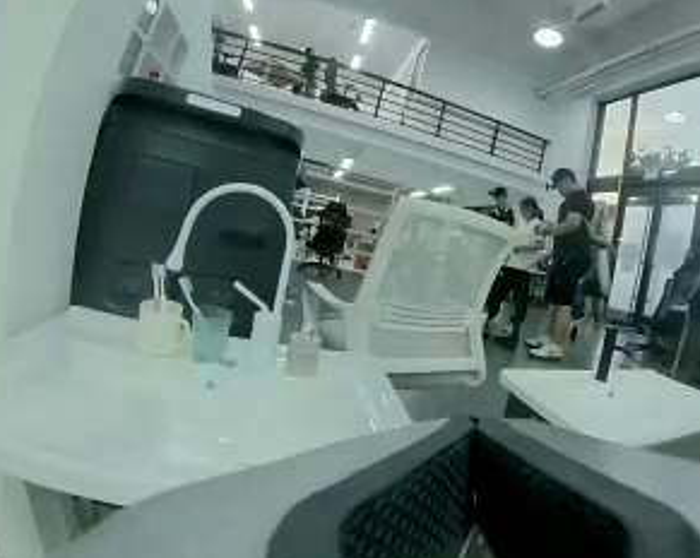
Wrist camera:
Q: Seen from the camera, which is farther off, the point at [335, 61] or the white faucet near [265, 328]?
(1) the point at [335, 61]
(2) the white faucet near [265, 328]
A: (1) the point at [335, 61]
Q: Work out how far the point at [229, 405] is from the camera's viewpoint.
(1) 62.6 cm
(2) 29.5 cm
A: (1) 62.6 cm
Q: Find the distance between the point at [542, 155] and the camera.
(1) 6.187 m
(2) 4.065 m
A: (1) 6.187 m
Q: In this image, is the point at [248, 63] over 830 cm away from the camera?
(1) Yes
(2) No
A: (2) No
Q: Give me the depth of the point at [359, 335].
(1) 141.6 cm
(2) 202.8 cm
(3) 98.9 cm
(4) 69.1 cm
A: (3) 98.9 cm
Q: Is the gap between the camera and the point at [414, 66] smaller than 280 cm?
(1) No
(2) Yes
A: (1) No
